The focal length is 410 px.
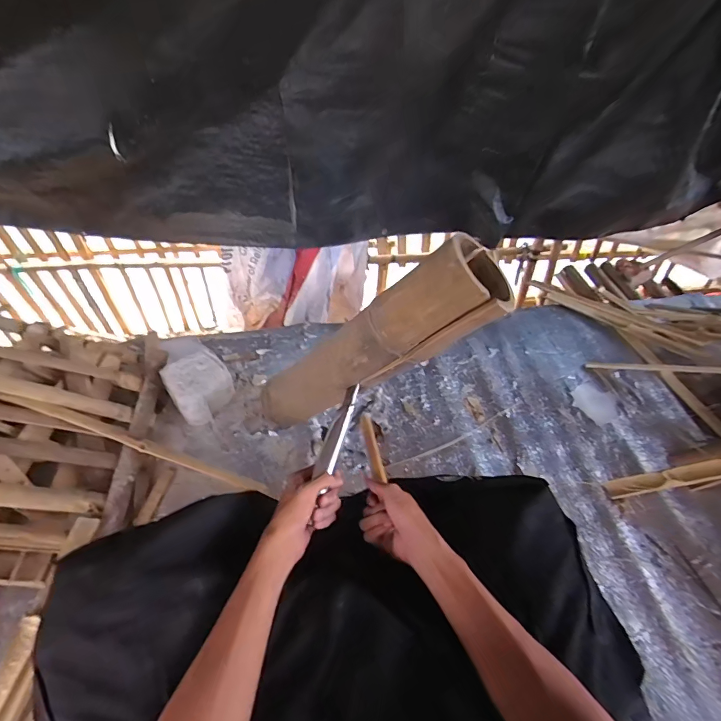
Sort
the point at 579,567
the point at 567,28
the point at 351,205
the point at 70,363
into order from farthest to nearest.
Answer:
the point at 351,205, the point at 567,28, the point at 70,363, the point at 579,567

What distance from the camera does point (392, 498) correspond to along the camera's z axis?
1.880ft

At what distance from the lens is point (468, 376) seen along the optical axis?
940 mm

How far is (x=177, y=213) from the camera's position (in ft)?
4.045

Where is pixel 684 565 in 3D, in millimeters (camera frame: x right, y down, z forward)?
(524, 331, 657)

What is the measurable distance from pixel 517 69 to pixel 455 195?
33.9cm

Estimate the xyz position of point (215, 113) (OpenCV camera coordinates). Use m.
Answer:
(-0.380, -0.648, 1.062)

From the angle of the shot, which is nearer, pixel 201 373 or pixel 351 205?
pixel 201 373

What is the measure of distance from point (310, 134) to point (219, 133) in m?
0.255

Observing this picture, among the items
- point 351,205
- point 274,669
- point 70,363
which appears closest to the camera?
point 274,669

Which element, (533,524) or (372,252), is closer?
(533,524)

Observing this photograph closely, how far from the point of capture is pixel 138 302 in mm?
1733

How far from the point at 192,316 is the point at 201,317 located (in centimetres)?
4.1

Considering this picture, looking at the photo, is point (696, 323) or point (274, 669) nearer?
point (274, 669)

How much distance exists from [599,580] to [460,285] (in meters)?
0.553

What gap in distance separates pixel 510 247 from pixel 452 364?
916mm

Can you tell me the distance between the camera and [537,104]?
107.5 cm

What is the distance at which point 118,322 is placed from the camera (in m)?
1.786

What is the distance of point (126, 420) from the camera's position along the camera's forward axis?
779 millimetres

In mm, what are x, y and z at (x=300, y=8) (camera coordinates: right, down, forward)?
(-132, -768, 883)

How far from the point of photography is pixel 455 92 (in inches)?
41.52

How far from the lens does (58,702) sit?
372 millimetres

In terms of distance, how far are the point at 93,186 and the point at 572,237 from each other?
1.627 meters
